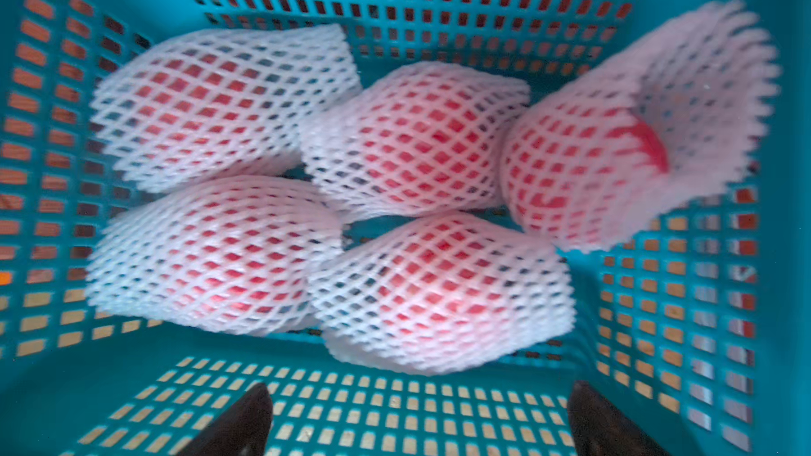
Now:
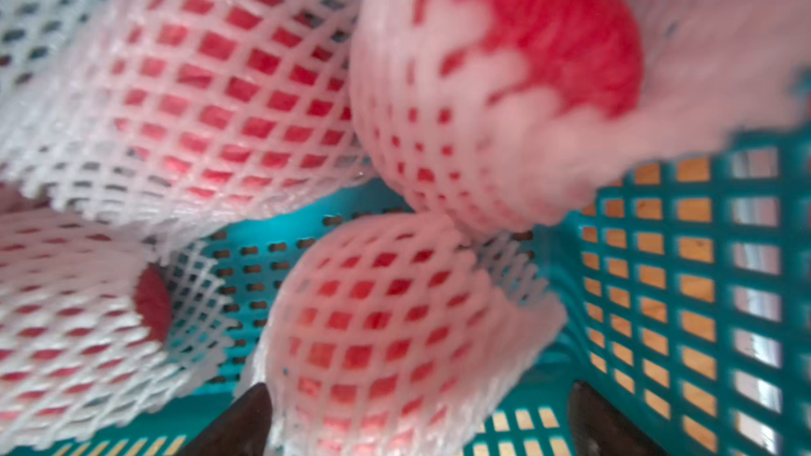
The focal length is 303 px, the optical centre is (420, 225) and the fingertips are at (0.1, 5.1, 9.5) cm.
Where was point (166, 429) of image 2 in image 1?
[271, 361]
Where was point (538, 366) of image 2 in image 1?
[552, 370]
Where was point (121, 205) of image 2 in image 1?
[350, 190]
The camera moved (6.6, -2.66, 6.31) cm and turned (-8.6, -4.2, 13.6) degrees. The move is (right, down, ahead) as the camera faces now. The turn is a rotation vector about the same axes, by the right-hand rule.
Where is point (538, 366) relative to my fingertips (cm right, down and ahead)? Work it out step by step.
Same point in image 1: (552, 370)
Lens distortion: small
Without the rotation = (552, 370) rotated by (8.6, 4.2, -13.6) degrees = (597, 286)
Disparity in y = 286 - 366 = -80 px
Pixels from centre = 286 - 225 = 61 px
Depth = (focal length * move down - pixels from centre * move ahead) / disparity = (303 * (-2.66) - 61 * 6.31) / (-80) = (-805.98 - 384.91) / (-80) = -1190.89 / (-80) = 14.9 cm
Right of the camera ~ 5.8 cm
Down from the camera ~ 6.5 cm
Offset = (right, down, depth) - fingertips = (5.8, 6.5, 14.9) - (0.1, 5.1, 9.5) = (5.7, 1.4, 5.4) cm
Would the fingertips close on that exact spot? no
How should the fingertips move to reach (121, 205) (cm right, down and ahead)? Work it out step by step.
Same point in image 1: (350, 190)
Lens distortion: small
Without the rotation = (350, 190) rotated by (8.6, 4.2, -13.6) degrees = (360, 159)
Disparity in x = 360 - 121 = 239 px
Pixels from centre = 360 - 420 = -60 px
Depth = (focal length * move right - pixels from centre * move ahead) / disparity = (303 * 6.6 - (-60) * 6.31) / 239 = (1999.8 - (-378.6)) / 239 = 2378.4 / 239 = 10.0 cm
Right of the camera = (x - centre x) * depth / focal length = (121 - 420) * 10.0 / 303 = -9.9 cm
Down from the camera = (y - centre y) * depth / focal length = (205 - 225) * 10.0 / 303 = -0.7 cm
Offset = (right, down, depth) - fingertips = (-9.9, -0.7, 10.0) - (0.1, 5.1, 9.5) = (-10.0, -5.8, 0.5) cm
Would the fingertips close on that exact spot? no
